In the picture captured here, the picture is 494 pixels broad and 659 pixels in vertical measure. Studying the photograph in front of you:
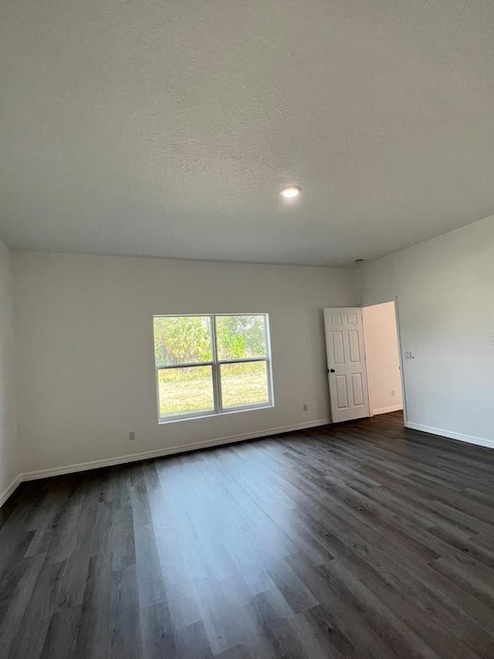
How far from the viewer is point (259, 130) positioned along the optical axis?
1916 mm

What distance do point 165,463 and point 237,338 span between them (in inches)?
81.4

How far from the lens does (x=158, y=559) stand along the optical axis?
207cm

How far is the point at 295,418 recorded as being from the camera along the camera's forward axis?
5.09 meters

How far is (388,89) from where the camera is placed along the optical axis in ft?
5.39

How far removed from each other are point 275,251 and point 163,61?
3061 mm

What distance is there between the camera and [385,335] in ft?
20.1

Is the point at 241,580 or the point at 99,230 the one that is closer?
the point at 241,580

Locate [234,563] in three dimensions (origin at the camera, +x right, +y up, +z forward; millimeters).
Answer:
(-78, -1536, 1960)

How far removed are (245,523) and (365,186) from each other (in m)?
2.99

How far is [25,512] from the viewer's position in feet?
9.49

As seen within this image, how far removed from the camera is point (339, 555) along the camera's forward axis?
1.93 metres

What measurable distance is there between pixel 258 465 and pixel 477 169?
362cm

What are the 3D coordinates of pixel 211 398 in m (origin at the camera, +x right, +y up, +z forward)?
(-0.53, -1.08, 4.71)

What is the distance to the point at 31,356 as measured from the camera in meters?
3.84

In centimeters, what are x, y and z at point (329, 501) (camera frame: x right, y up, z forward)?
(73, -153, 263)

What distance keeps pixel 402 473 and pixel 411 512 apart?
2.59 ft

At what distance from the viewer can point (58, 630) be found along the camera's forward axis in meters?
1.57

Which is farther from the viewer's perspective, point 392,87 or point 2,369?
point 2,369

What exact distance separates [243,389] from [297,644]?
11.8 ft

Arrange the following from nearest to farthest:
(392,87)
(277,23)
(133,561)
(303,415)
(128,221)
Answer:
(277,23) → (392,87) → (133,561) → (128,221) → (303,415)

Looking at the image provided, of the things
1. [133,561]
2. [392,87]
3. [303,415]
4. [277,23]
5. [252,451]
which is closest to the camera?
[277,23]

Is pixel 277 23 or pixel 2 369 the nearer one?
pixel 277 23
